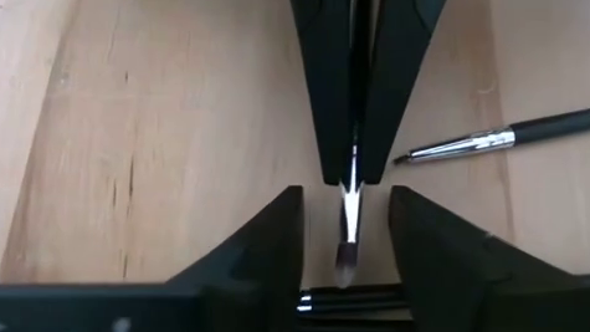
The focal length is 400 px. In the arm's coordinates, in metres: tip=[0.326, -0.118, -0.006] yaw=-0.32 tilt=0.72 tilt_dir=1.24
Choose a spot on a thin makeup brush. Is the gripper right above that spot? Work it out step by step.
Thin makeup brush: pixel (349, 189)
Where the gripper would land: (349, 207)
Gap right in the picture ≈ -0.002 m
Gap up in the picture ≈ 0.002 m
Picture right, in the arm's axes = (cos(yaw), sin(yaw)) = (cos(-0.32), sin(-0.32)) = (0.949, -0.315)
Picture up, in the arm's axes = (-sin(yaw), cos(yaw)) = (0.315, 0.949)
Move = gap right × picture right + gap up × picture up = -0.002 × (0.949, -0.315) + 0.002 × (0.315, 0.949) = (-0.001, 0.003) m
Target = tip + move = (0.326, -0.118) + (-0.001, 0.003) = (0.325, -0.115) m
Distance to move = √((-0.001)² + 0.003²) = 0.003 m
Lined up (within 0.02 m)? 0.003 < 0.02, so yes
